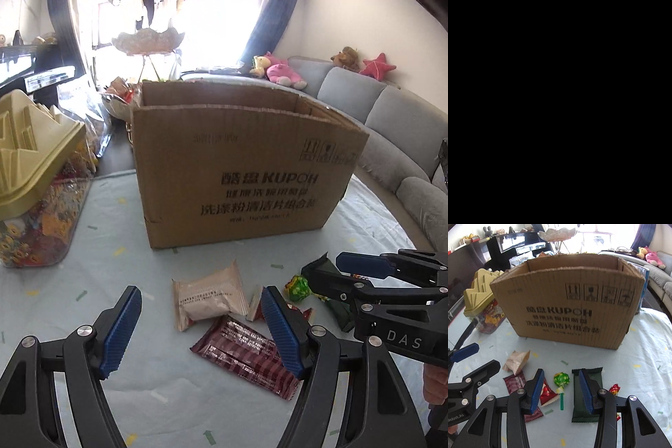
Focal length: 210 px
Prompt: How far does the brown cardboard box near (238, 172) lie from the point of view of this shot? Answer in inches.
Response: 6.7 inches

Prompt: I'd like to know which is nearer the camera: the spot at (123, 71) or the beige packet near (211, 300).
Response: The beige packet near (211, 300)

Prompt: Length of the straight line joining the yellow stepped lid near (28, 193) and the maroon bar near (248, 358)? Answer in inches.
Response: 9.2 inches

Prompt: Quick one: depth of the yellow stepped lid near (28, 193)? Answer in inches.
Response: 4.8 inches

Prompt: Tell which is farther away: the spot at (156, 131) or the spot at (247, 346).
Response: The spot at (247, 346)

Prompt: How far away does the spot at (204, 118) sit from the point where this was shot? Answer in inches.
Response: 5.1 inches

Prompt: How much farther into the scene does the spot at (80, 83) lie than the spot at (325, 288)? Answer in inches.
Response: 7.5 inches

